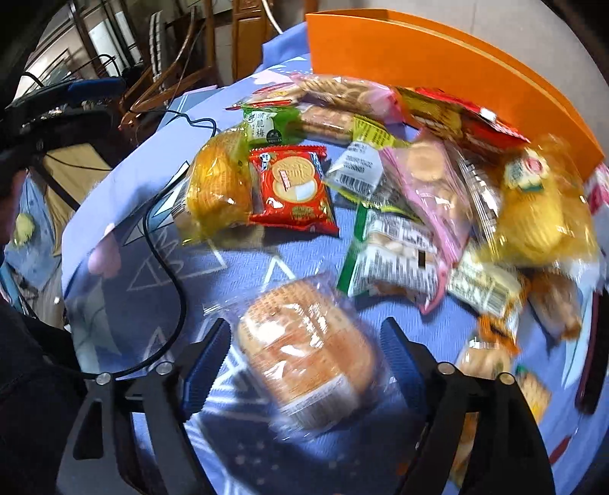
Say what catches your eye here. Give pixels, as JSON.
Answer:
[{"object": "clear-wrapped bun", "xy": [308, 357]}, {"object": "orange box wall", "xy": [437, 57]}]

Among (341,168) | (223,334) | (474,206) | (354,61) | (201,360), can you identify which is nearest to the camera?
(201,360)

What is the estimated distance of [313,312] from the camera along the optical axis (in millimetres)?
109

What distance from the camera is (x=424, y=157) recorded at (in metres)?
0.138

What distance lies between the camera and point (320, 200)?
159 mm

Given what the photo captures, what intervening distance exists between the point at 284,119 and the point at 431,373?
0.695ft

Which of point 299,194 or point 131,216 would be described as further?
point 131,216

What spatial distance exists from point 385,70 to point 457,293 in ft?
0.716

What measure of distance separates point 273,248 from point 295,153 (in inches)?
3.10

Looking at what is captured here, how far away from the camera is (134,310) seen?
0.154 metres

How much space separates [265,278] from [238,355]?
55mm

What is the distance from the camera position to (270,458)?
10.3 cm

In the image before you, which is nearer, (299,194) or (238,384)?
(238,384)

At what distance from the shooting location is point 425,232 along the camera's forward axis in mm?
142

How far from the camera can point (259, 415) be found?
4.56 inches

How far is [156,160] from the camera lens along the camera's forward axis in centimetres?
23.6

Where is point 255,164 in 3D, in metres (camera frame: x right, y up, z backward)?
(-0.039, 0.073, -0.168)

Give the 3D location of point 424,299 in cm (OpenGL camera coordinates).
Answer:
(7.0, -2.4, -12.4)
